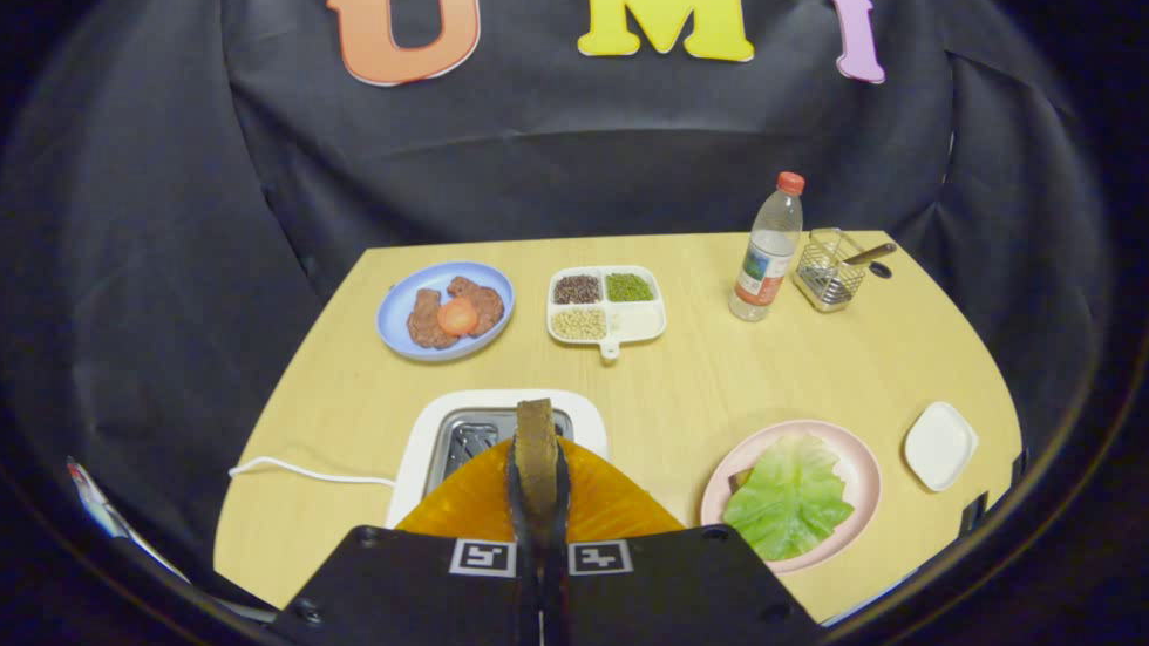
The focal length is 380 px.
> After turning the image a quarter turn counterclockwise, would the greens sit above or below the toaster?
a: below
b: above
b
> If someone behind the camera can't find the toaster, should I say check to the right or left of the greens?
a: right
b: left
b
> To touch the toaster, would the camera have to travel farther than the bottle at pixel (767,250) is from it?
a: no
b: yes
a
> Suppose we store range-from-camera for the bottle at pixel (767,250) and the greens. Which gets the maximum of the two ranges, the greens or the bottle at pixel (767,250)?
a: the greens
b: the bottle
b
